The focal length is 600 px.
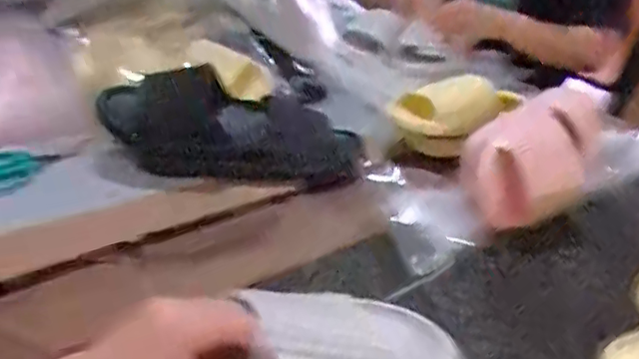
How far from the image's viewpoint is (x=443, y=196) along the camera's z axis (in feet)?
2.157

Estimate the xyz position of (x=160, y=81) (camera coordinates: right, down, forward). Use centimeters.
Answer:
(-19.2, -11.8, 72.6)

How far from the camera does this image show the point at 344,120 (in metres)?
0.923

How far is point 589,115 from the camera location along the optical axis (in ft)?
2.549

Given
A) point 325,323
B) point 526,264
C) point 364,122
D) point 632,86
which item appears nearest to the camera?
point 325,323

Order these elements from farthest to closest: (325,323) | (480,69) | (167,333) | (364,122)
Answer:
1. (480,69)
2. (364,122)
3. (325,323)
4. (167,333)

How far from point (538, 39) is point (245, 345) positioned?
1.150m

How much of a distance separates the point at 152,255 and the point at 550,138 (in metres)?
0.467

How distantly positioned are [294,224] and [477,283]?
208mm

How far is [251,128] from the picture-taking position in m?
0.729

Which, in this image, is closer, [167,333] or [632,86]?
[167,333]

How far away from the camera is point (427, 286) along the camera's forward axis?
58.3 centimetres

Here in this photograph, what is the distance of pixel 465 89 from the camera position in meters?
0.772

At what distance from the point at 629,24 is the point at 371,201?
1.064 m

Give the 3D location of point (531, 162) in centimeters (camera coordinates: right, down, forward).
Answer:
(23.3, -1.9, 66.1)

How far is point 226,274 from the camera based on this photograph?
0.644 m

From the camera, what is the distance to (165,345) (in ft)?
1.000

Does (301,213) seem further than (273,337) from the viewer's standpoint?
Yes

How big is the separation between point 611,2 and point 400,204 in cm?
101.9

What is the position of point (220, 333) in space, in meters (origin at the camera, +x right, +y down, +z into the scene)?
(-0.052, 0.081, 0.316)

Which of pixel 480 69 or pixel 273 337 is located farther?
pixel 480 69

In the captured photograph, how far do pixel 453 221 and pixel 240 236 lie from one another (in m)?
0.231

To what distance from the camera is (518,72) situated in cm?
114.7
